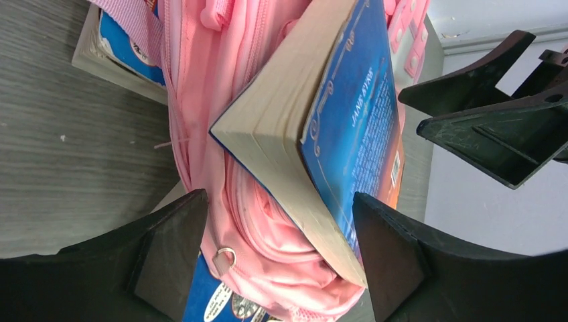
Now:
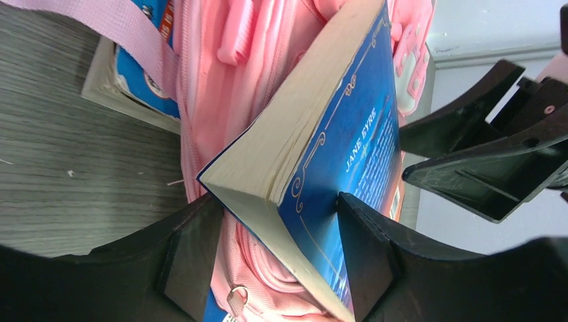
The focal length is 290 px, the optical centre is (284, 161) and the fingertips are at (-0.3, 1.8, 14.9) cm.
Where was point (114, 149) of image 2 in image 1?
[105, 118]
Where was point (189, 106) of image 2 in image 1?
[173, 72]
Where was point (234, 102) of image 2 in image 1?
[218, 67]
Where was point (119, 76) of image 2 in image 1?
[103, 39]
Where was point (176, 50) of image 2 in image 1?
[161, 18]
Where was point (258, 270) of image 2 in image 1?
[248, 235]
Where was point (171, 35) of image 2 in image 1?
[156, 4]
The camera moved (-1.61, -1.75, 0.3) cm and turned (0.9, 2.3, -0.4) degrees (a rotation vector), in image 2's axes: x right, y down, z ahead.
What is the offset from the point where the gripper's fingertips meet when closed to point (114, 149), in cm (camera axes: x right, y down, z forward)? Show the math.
In image 1: (105, 118)
Lens distortion: small
Without the rotation = (105, 118) rotated by (-0.9, -2.3, 0.4) degrees = (89, 120)
Parallax in y = 120 - 149 = -29 px
Pixels from centre = 120 - 161 = -41 px
Depth = (focal length * move down - pixels from centre * move ahead) / parallax = (290 * (-1.75) - (-41) * 0.3) / (-29) = (-507.5 - (-12.3)) / (-29) = -495.2 / (-29) = 17.1 cm
Right of the camera = (x - centre x) * depth / focal length = (114 - 284) * 17.1 / 290 = -10.0 cm
Down from the camera = (y - centre y) * depth / focal length = (149 - 161) * 17.1 / 290 = -0.7 cm
From the fingertips = (right, down, depth) - fingertips = (-10.0, -0.7, 17.1) - (-0.3, 1.8, 14.9) = (-9.7, -2.5, 2.2) cm
Between the fingers? no
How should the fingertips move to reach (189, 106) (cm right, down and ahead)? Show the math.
In image 1: (173, 72)
Lens distortion: small
Without the rotation = (173, 72) rotated by (-0.9, -2.3, 0.4) degrees = (161, 75)
Parallax in y = 75 - 106 = -31 px
Pixels from centre = 75 - 161 = -86 px
Depth = (focal length * move down - pixels from centre * move ahead) / parallax = (290 * (-1.75) - (-86) * 0.3) / (-31) = (-507.5 - (-25.8)) / (-31) = -481.7 / (-31) = 15.5 cm
Right of the camera = (x - centre x) * depth / focal length = (189 - 284) * 15.5 / 290 = -5.1 cm
Down from the camera = (y - centre y) * depth / focal length = (106 - 161) * 15.5 / 290 = -2.9 cm
From the fingertips = (right, down, depth) - fingertips = (-5.1, -2.9, 15.5) - (-0.3, 1.8, 14.9) = (-4.8, -4.7, 0.6) cm
Between the fingers? no
